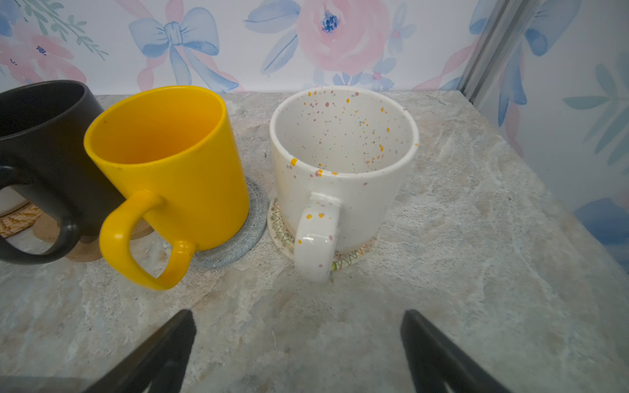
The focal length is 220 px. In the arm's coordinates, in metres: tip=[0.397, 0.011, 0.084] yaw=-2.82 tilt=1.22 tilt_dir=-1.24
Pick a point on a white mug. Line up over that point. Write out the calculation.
White mug: pixel (344, 134)
Where the gripper would land: (297, 356)
Error right in the image ≈ 0.040 m
Error up in the image ≈ 0.134 m
Image right, in the arm's axes = (cos(yaw), sin(yaw)) = (cos(-2.82), sin(-2.82)) = (-0.949, -0.316)
Image up, in the arm's axes = (-sin(yaw), cos(yaw)) = (0.316, -0.949)
Move = error right × image right + error up × image up = 0.040 × (-0.949, -0.316) + 0.134 × (0.316, -0.949) = (0.004, -0.140) m
New position = tip + move = (0.397, 0.011) + (0.004, -0.140) = (0.401, -0.129) m
Length of the move = √(0.004² + (-0.140)²) = 0.140 m
Lined up to begin with (within 0.02 m)? 0.140 ≥ 0.02, so no
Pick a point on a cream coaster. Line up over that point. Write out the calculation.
Cream coaster: pixel (282, 238)
Where the gripper would land: (297, 356)
Error right in the image ≈ -0.013 m
Error up in the image ≈ 0.080 m
Image right, in the arm's axes = (cos(yaw), sin(yaw)) = (cos(-2.82), sin(-2.82)) = (-0.949, -0.316)
Image up, in the arm's axes = (-sin(yaw), cos(yaw)) = (0.316, -0.949)
Move = error right × image right + error up × image up = -0.013 × (-0.949, -0.316) + 0.080 × (0.316, -0.949) = (0.038, -0.072) m
New position = tip + move = (0.397, 0.011) + (0.038, -0.072) = (0.435, -0.061) m
Length of the move = √(0.038² + (-0.072)²) = 0.081 m
Lined up to begin with (within 0.02 m)? 0.081 ≥ 0.02, so no
